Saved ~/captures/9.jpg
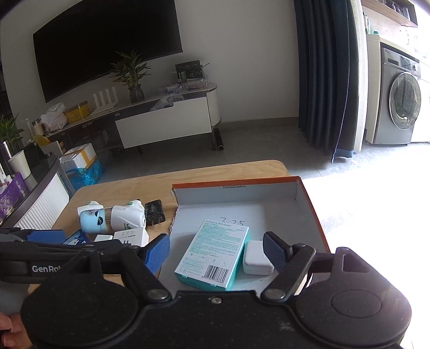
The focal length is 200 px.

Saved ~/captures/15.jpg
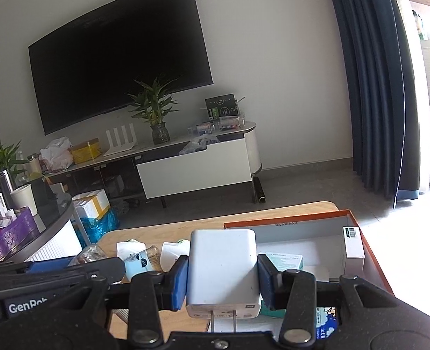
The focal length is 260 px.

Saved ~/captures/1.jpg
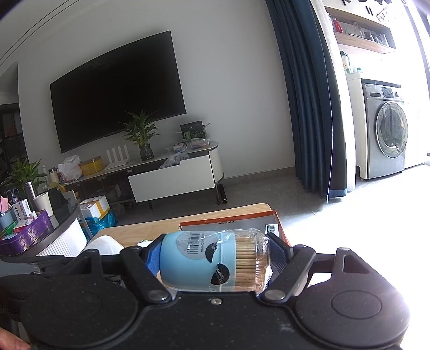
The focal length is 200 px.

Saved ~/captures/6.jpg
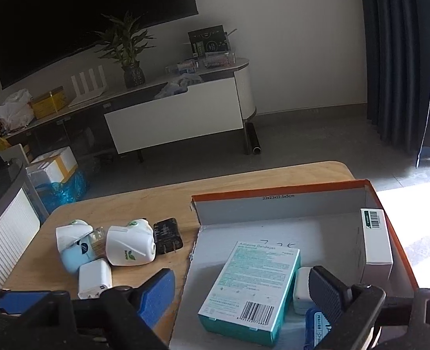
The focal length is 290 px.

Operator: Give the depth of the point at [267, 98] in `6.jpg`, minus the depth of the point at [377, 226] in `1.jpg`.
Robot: 0.73 meters
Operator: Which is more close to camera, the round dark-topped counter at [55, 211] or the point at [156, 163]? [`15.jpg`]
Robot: The round dark-topped counter at [55, 211]
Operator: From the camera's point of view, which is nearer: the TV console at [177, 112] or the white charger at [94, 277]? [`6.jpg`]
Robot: The white charger
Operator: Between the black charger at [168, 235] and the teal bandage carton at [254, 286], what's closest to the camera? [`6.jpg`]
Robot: The teal bandage carton
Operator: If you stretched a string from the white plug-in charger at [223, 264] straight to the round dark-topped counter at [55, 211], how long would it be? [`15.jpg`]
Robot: 0.79 meters
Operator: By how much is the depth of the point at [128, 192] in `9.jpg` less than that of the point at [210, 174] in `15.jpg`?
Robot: 0.90 meters
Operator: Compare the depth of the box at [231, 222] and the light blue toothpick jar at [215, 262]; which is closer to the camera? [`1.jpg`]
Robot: The light blue toothpick jar
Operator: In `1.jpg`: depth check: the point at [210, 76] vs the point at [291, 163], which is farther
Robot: The point at [291, 163]
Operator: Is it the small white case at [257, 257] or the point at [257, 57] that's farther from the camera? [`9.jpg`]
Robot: The point at [257, 57]
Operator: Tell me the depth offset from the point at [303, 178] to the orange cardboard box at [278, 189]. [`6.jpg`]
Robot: -0.10 meters
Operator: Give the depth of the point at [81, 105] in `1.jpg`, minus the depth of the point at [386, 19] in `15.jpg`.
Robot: 0.60 meters
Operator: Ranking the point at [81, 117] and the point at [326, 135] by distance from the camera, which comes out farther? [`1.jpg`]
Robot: The point at [81, 117]
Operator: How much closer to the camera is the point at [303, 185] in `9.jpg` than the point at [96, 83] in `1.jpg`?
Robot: 1.06 meters
